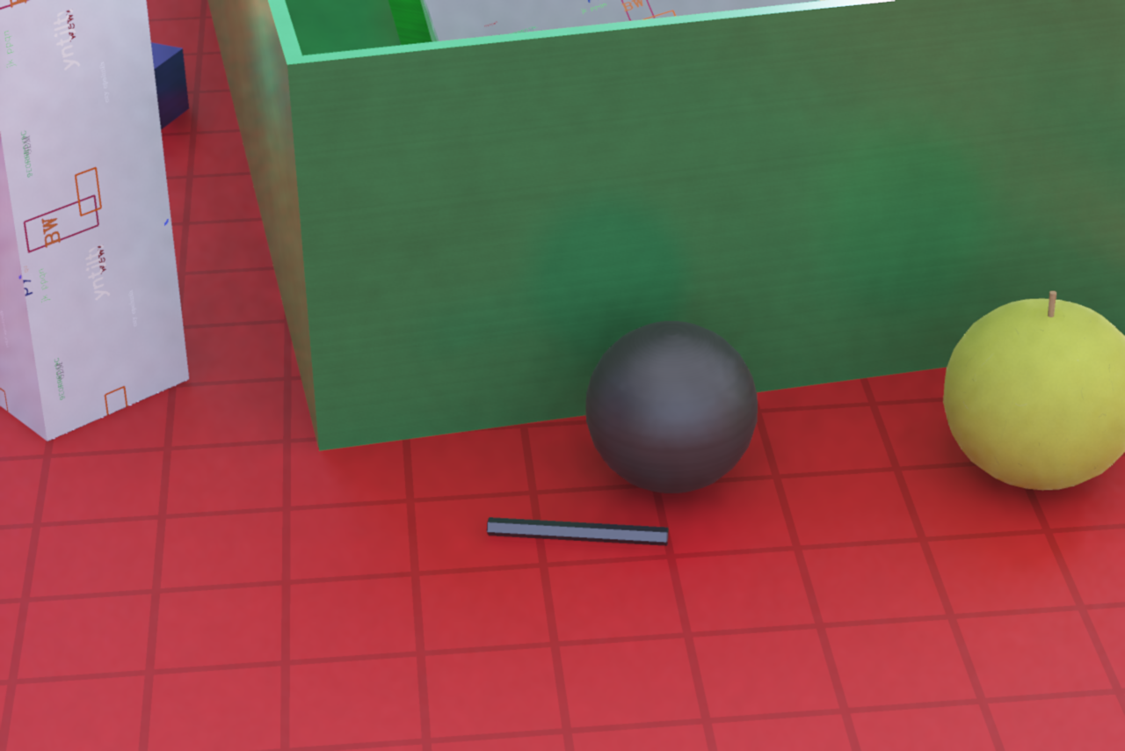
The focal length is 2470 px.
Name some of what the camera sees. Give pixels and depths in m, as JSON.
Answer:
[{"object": "ball", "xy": [671, 407], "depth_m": 0.924}]

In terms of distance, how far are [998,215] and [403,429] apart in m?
0.257

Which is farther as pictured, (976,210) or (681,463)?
(976,210)

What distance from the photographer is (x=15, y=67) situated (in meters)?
0.924

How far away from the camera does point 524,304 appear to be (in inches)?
38.65

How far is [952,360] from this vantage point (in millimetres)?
954

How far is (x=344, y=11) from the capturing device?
1.362 metres

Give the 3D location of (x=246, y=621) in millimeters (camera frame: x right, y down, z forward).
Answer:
(-115, 90, 902)

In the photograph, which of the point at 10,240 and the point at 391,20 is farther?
the point at 391,20

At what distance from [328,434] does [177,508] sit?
69 mm

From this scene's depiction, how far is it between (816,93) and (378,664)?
0.280 meters

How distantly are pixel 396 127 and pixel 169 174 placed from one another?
12.02 inches

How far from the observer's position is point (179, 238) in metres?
1.150

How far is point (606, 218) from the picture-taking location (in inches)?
38.17

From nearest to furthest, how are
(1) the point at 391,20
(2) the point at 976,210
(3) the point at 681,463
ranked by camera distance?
1. (3) the point at 681,463
2. (2) the point at 976,210
3. (1) the point at 391,20

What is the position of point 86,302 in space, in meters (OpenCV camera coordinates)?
(-0.191, -0.029, 0.990)

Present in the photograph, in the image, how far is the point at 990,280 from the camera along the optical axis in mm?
1024

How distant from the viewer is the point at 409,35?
1.085 metres
